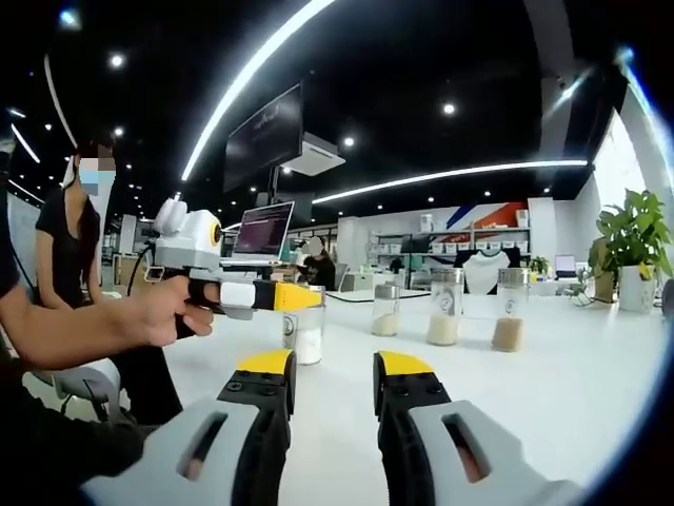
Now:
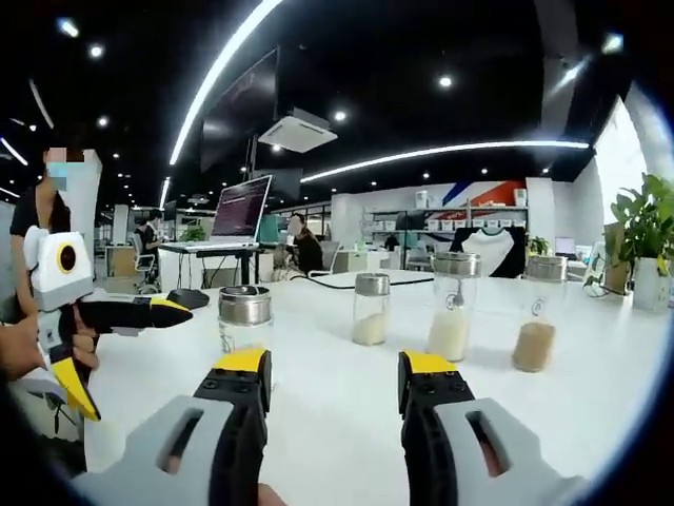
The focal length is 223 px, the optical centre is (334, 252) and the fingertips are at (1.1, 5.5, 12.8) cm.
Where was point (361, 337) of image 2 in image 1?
[378, 330]
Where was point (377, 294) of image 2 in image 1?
[390, 298]
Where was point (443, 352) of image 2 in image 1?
[439, 338]
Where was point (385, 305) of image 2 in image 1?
[396, 308]
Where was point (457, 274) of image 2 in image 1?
[447, 282]
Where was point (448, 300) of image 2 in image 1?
[442, 303]
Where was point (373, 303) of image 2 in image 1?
[387, 305]
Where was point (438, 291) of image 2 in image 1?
[436, 295]
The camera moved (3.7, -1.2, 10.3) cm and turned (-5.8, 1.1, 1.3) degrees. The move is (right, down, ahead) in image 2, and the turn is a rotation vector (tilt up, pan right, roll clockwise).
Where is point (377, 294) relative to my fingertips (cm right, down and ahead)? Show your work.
Match in image 1: (390, 298)
Lens distortion: too large to triangulate
Depth: about 26.2 cm
Right of the camera: about 5.2 cm
Down from the camera: about 5.1 cm
Offset = (right, down, depth) - fingertips = (5.2, 5.1, 26.2) - (1.1, 5.5, 12.8) = (4.1, -0.4, 13.4) cm
Between the fingers? no
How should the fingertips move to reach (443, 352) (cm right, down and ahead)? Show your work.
Match in image 1: (439, 338)
Lens distortion: noticeable, but triangulation still works here
Corrected for the turn = (439, 338) rotated by (5.8, -1.1, -1.3) degrees = (432, 310)
Parallax in y = 310 - 352 = -42 px
Pixels from centre = 310 - 252 = 58 px
Depth = (focal length * move down - pixels from centre * move ahead) / parallax = (223 * (-1.2) - 58 * 10.3) / (-42) = (-267.6 - 597.4) / (-42) = -865 / (-42) = 20.6 cm
Right of the camera: about 12.0 cm
Down from the camera: about 11.0 cm
Offset = (right, down, depth) - fingertips = (12.0, 11.0, 20.6) - (1.1, 5.5, 12.8) = (10.9, 5.5, 7.8) cm
Between the fingers? no
